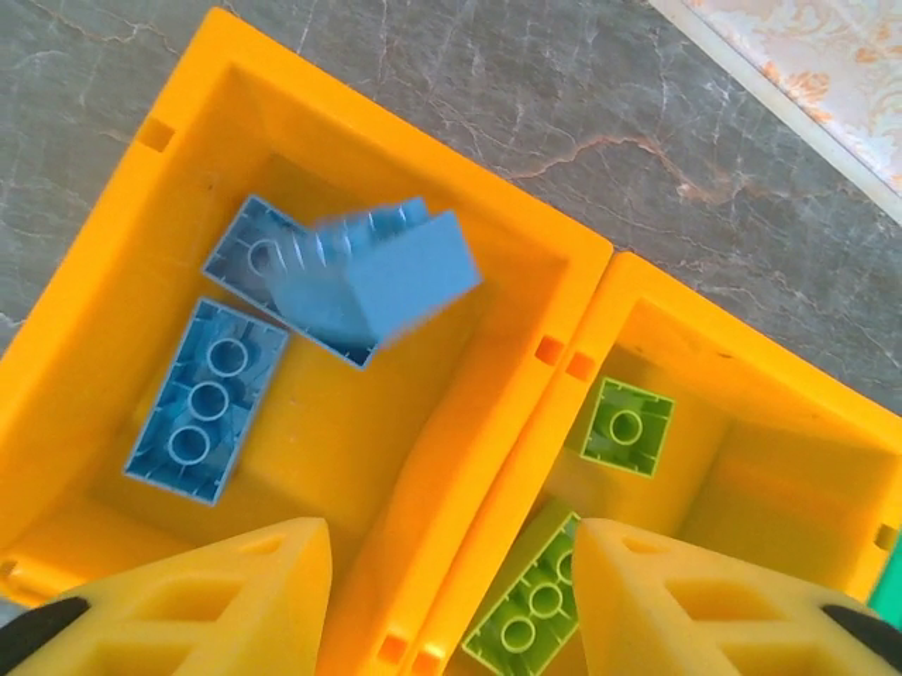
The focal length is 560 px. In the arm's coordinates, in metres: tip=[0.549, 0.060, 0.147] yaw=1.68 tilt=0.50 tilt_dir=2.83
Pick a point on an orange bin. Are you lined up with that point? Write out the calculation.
Orange bin: at (392, 449)
Going straight down, the gripper lands at: (385, 429)
Offset right in the picture ≈ 0.002 m
Offset up in the picture ≈ -0.007 m
Picture right, in the arm's axes = (cos(yaw), sin(yaw)) = (cos(1.68), sin(1.68)) = (-0.109, 0.994)
Picture up, in the arm's axes = (-sin(yaw), cos(yaw)) = (-0.994, -0.109)
Move = offset right × picture right + offset up × picture up = 0.002 × (-0.109, 0.994) + (-0.007) × (-0.994, -0.109) = (0.007, 0.003) m
New position = tip + move = (0.549, 0.060) + (0.007, 0.003) = (0.556, 0.063) m
Length of the move = √(0.007² + 0.003²) = 0.008 m
Lined up (within 0.02 m)? 0.008 < 0.02, so yes
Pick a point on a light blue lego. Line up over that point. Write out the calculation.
Light blue lego: at (186, 449)
Going straight down, the gripper lands at: (385, 429)
Offset right in the picture ≈ -0.068 m
Offset up in the picture ≈ -0.001 m
Picture right, in the arm's axes = (cos(yaw), sin(yaw)) = (cos(1.68), sin(1.68)) = (-0.109, 0.994)
Picture up, in the arm's axes = (-sin(yaw), cos(yaw)) = (-0.994, -0.109)
Move = offset right × picture right + offset up × picture up = -0.068 × (-0.109, 0.994) + (-0.001) × (-0.994, -0.109) = (0.008, -0.067) m
New position = tip + move = (0.549, 0.060) + (0.008, -0.067) = (0.557, -0.007) m
Length of the move = √(0.008² + (-0.067)²) = 0.067 m
Lined up before the move (within 0.02 m)? 0.067 ≥ 0.02, so no
